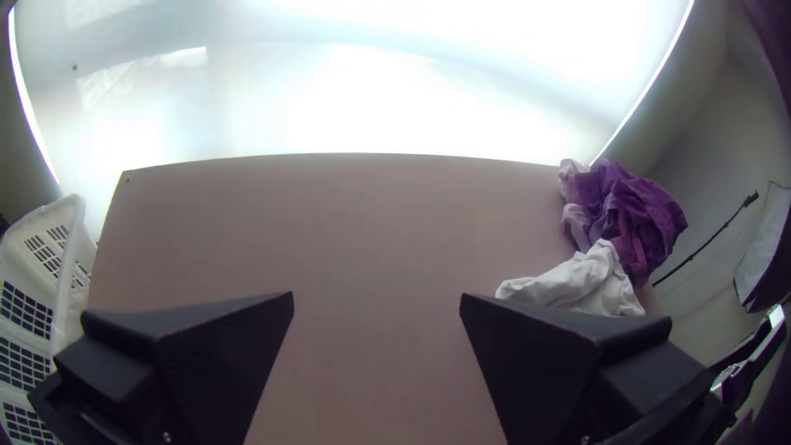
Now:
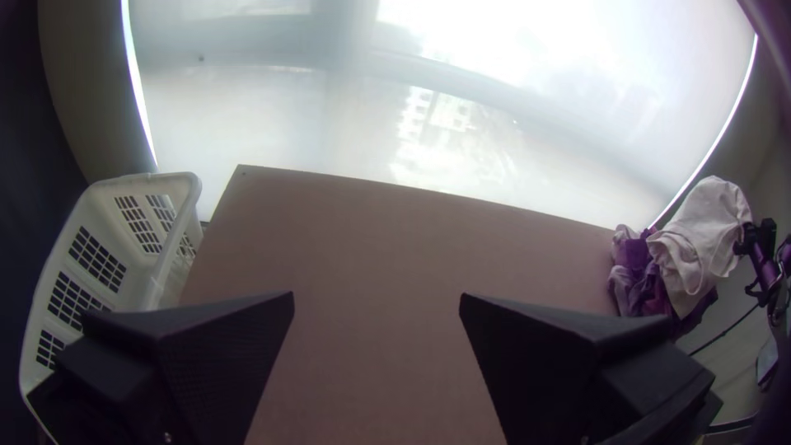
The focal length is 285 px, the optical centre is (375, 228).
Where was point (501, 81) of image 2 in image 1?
[406, 21]
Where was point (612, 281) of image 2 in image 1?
[567, 222]
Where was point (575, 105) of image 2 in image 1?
[497, 39]
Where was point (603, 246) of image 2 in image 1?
[549, 185]
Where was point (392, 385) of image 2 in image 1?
[326, 400]
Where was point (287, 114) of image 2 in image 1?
[171, 102]
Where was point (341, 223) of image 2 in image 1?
[233, 213]
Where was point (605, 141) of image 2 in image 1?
[535, 75]
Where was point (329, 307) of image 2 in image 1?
hidden
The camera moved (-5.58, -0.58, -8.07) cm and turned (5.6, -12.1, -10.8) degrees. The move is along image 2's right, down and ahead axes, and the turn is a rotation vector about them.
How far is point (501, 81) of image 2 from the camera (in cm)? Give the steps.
Match in image 1: (406, 21)
Lens distortion: too large to triangulate
Depth ≈ 53.6 cm
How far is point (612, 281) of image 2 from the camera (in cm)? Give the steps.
Match in image 1: (567, 222)
Lens distortion: too large to triangulate
Depth ≈ 47.9 cm
